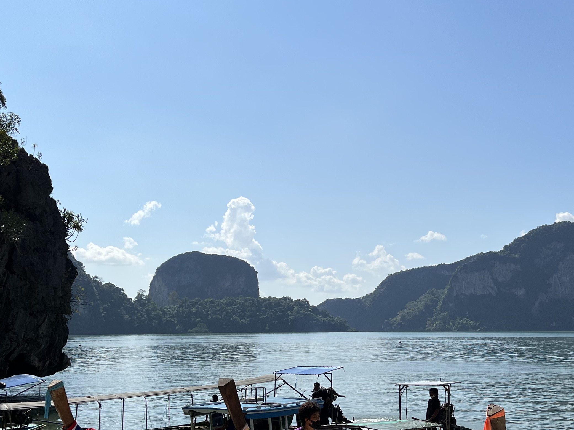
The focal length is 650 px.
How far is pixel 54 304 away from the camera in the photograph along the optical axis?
4266 cm

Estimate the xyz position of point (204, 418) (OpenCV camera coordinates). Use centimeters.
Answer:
(-329, 820, 2530)

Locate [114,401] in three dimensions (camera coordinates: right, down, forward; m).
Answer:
(-11.85, 12.86, 43.60)

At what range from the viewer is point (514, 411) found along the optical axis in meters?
35.1

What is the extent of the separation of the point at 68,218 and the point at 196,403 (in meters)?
16.7

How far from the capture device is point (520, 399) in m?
40.4

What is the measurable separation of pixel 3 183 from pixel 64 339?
13.1m

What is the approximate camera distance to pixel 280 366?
233ft

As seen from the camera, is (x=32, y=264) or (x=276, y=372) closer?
(x=276, y=372)

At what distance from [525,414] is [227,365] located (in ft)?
142

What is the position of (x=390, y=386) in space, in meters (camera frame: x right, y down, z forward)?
(8.46, 13.99, 51.27)

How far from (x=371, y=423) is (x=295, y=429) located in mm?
11176

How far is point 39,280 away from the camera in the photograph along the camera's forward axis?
4068 centimetres

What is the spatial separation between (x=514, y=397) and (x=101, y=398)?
31619 millimetres

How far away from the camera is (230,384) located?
12.1 m

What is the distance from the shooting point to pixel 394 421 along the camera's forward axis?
1867cm

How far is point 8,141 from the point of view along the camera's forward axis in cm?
3865

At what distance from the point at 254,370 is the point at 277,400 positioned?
37.3 m

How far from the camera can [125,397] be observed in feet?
62.8
